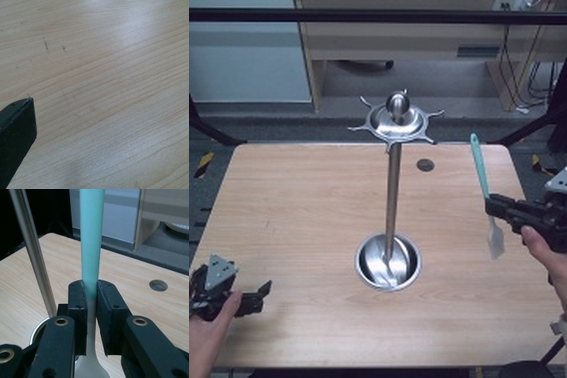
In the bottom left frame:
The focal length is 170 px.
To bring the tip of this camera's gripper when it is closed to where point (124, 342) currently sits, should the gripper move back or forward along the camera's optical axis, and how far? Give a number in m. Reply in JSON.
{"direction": "back", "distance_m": 0.035}

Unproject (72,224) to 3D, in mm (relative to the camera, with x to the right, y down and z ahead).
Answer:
(-256, -688, 1988)

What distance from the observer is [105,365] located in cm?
35.0

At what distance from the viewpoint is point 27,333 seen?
40.6 centimetres

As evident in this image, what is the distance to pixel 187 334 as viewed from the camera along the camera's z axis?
400 millimetres

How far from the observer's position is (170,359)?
0.175 ft

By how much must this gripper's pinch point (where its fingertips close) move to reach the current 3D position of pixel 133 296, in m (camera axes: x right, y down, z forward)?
(0.110, 0.029, 0.374)

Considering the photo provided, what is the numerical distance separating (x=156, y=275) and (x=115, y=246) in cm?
131.2

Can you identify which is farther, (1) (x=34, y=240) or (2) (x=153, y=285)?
(2) (x=153, y=285)

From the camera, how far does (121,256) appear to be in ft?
2.08

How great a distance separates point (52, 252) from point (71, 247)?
80mm

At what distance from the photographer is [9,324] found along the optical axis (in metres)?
0.43

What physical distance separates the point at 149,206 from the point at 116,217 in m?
0.31

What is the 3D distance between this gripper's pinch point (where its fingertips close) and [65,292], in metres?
0.40

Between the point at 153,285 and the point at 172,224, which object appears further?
the point at 172,224

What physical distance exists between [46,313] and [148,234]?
1677mm

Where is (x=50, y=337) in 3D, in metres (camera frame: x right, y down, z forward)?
(-0.015, 0.019, 0.059)

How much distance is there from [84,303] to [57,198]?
5.726 feet

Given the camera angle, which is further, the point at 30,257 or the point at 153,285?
the point at 153,285

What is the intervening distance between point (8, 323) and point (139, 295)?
36.3cm

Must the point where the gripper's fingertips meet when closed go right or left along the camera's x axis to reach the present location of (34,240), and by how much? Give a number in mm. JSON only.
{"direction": "left", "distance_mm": 74}

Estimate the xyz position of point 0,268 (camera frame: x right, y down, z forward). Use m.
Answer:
(-0.355, -0.055, 0.610)

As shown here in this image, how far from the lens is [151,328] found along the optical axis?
6.8 cm

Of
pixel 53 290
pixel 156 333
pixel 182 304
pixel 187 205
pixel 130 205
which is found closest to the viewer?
pixel 156 333

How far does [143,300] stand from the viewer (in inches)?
18.72

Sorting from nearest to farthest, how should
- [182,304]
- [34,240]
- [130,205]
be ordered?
[34,240], [182,304], [130,205]

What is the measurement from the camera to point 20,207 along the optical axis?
184 mm
